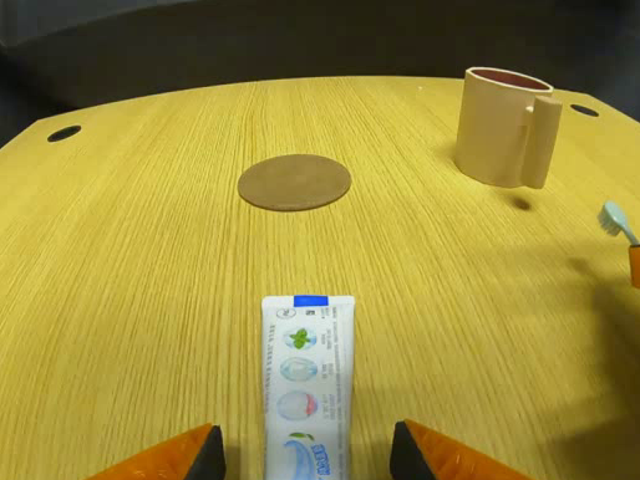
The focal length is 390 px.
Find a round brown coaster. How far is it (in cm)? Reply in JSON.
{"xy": [296, 182], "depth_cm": 28.6}
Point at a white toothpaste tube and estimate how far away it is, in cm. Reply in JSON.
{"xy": [308, 322], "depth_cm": 17.2}
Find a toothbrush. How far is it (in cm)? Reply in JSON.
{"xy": [611, 216], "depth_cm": 18.3}
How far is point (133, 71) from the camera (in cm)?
49.4
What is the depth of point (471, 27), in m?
0.483
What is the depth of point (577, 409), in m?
0.144
